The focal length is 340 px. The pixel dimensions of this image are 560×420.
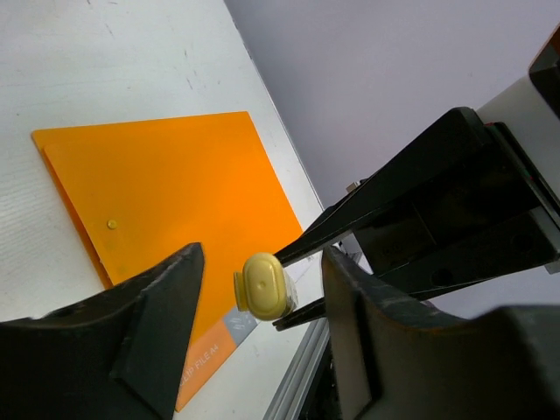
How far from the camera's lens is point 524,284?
58.4 centimetres

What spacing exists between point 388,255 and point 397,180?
56mm

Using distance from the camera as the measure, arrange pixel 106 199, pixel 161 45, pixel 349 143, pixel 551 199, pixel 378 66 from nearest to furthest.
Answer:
pixel 551 199 < pixel 106 199 < pixel 161 45 < pixel 378 66 < pixel 349 143

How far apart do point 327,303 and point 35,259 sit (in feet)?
0.71

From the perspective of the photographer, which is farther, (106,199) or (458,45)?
(458,45)

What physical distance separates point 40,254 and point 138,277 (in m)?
0.19

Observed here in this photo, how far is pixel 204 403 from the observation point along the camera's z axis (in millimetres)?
318

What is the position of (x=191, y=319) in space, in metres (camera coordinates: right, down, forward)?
(-0.031, 0.041, 0.131)

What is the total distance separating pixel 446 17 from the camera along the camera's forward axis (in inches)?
19.85

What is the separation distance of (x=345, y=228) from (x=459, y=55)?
49.7cm

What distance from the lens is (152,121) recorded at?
35.8cm

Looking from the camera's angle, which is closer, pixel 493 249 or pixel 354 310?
pixel 354 310

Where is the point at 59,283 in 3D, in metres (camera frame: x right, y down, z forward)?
(-0.155, 0.051, 0.246)

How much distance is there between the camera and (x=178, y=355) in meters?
0.12

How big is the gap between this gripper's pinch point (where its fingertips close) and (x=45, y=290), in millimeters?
181

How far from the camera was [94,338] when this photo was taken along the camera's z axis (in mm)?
62

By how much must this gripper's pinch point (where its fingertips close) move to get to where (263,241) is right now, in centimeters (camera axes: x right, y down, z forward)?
(-0.7, 1.9, 29.8)

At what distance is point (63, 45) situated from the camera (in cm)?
29.8

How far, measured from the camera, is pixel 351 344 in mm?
90

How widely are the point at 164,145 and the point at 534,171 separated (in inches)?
12.53

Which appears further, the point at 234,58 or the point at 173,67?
the point at 234,58

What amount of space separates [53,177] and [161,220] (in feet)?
0.32

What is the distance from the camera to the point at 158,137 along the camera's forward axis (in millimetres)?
357

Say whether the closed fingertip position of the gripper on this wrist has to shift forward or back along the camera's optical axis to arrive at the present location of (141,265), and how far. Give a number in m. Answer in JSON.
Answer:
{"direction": "forward", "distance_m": 0.143}

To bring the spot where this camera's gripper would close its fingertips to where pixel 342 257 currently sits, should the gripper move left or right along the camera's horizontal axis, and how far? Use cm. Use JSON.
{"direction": "right", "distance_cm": 3.0}

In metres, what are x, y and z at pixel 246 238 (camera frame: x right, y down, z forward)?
(-0.033, 0.031, 0.420)

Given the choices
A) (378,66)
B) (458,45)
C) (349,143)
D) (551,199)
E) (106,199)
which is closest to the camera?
(551,199)
